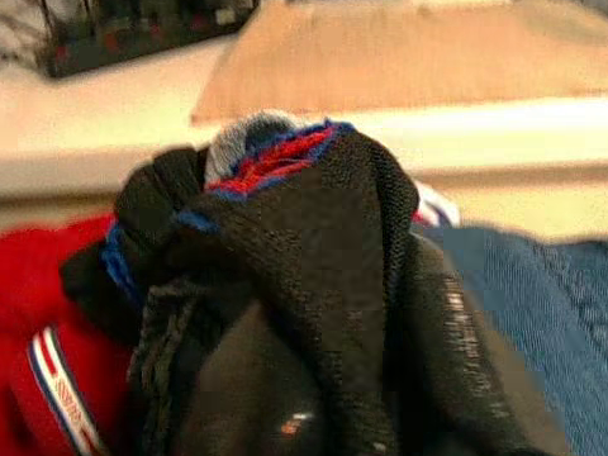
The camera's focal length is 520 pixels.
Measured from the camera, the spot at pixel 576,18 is 22.1 inches away.
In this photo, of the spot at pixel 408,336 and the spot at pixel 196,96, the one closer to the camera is the spot at pixel 408,336.
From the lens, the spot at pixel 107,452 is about 6.8 inches away.
